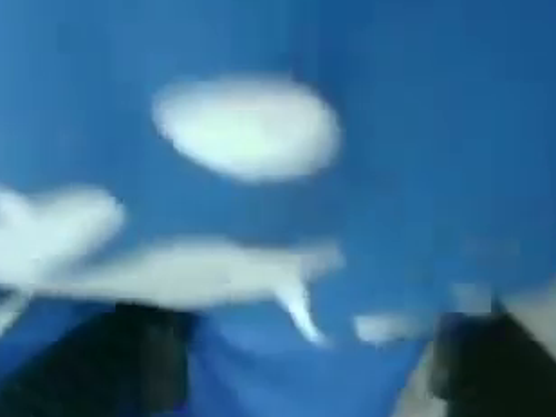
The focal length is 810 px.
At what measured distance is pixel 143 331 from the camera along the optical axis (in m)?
0.119

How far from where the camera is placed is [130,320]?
0.121 metres

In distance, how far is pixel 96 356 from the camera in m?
0.112

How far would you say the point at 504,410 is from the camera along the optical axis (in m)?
0.101
